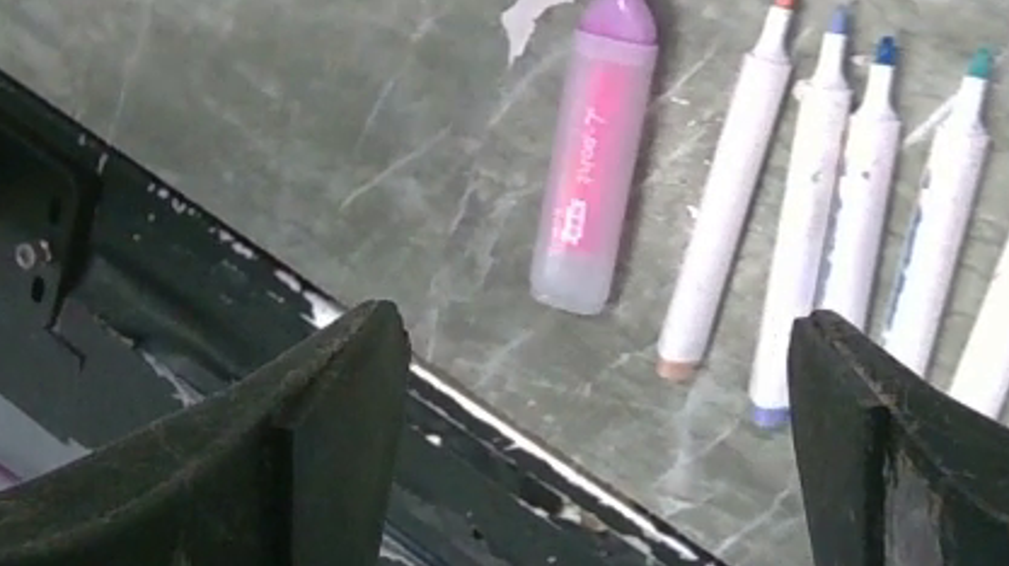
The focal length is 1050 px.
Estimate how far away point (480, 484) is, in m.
0.337
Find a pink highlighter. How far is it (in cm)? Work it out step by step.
Location: (601, 122)
Edge pixels: (560, 119), (643, 135)
Span in the image = √((643 − 560)² + (135 − 119)²) = 85 px
Actual span ≈ 2.3 cm
Distance = focal length × actual span / span in the image = 1050 × 2.3 / 85 = 28.4 cm
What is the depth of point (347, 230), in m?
0.344
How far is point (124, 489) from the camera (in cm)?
8.4
